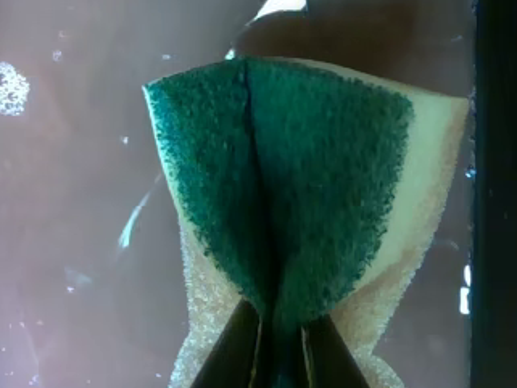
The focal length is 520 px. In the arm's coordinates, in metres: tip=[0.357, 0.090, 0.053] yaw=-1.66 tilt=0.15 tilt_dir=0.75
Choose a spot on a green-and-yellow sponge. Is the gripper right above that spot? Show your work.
Green-and-yellow sponge: at (292, 185)
Spot straight below the gripper: (277, 324)
Error right in the picture ≈ 0.002 m
Error up in the picture ≈ 0.023 m
Picture right, in the arm's axes = (cos(yaw), sin(yaw)) = (cos(-1.66), sin(-1.66)) = (-0.089, -0.996)
Picture up, in the arm's axes = (-sin(yaw), cos(yaw)) = (0.996, -0.089)
Move = error right * picture right + error up * picture up = 0.002 * (-0.089, -0.996) + 0.023 * (0.996, -0.089) = (0.023, -0.004) m
New position = tip + move = (0.357, 0.090) + (0.023, -0.004) = (0.380, 0.086) m
Length of the move = sqrt(0.023^2 + (-0.004)^2) = 0.023 m
Lined up (within 0.02 m)? 0.023 >= 0.02, so no
